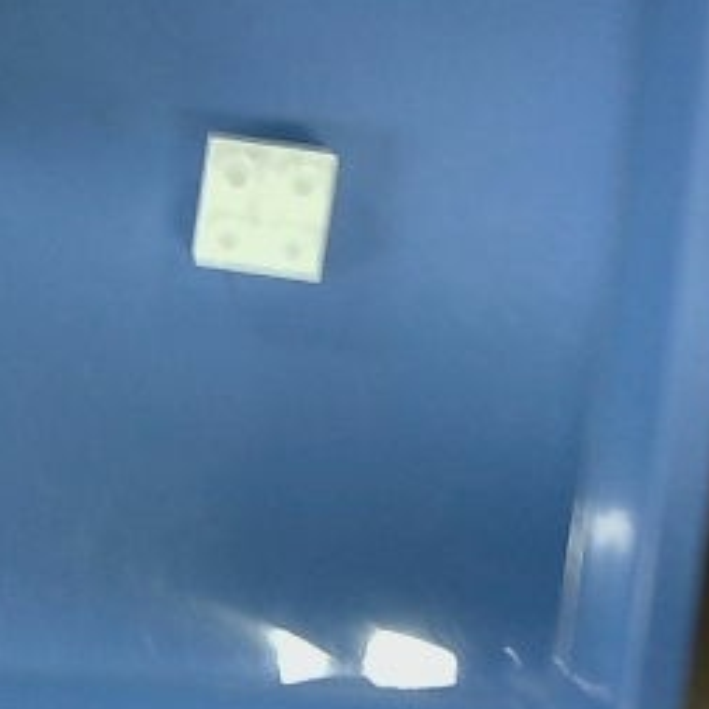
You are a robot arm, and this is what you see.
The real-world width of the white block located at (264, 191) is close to 3.5 centimeters.
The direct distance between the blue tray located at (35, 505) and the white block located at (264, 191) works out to 11.3 centimeters.
